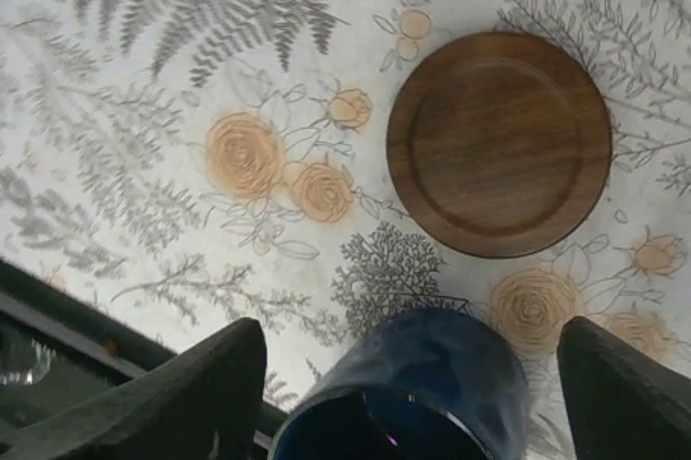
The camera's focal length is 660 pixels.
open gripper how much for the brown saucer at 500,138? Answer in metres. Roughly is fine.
roughly 0.09 m
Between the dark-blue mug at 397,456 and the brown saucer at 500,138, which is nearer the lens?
the brown saucer
